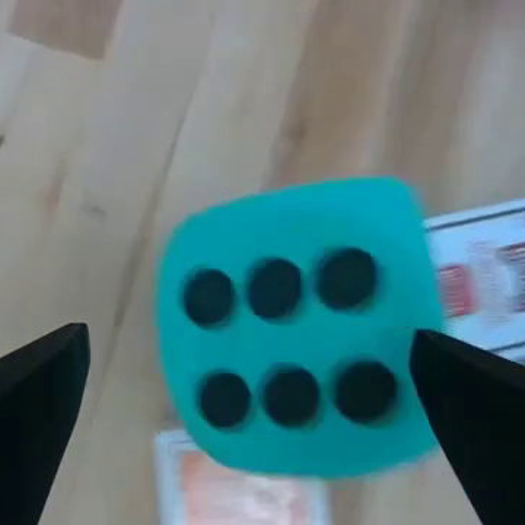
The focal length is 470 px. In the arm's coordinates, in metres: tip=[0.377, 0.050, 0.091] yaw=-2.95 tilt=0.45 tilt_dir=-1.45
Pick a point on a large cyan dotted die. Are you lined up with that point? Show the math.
Large cyan dotted die: at (299, 296)
Spot straight below the gripper: (245, 340)
Gap right in the image ≈ 0.013 m
Gap up in the image ≈ 0.012 m
Image right, in the arm's axes = (cos(yaw), sin(yaw)) = (cos(-2.95), sin(-2.95)) = (-0.982, -0.190)
Image up, in the arm's axes = (-sin(yaw), cos(yaw)) = (0.190, -0.982)
Move = gap right · image right + gap up · image up = 0.013 · (-0.982, -0.190) + 0.012 · (0.190, -0.982) = (-0.010, -0.014) m
Goal = tip + move = (0.377, 0.050) + (-0.010, -0.014) = (0.367, 0.036) m
Length of the move = √((-0.010)² + (-0.014)²) = 0.017 m
Lined up (within 0.02 m)? 0.017 < 0.02, so yes
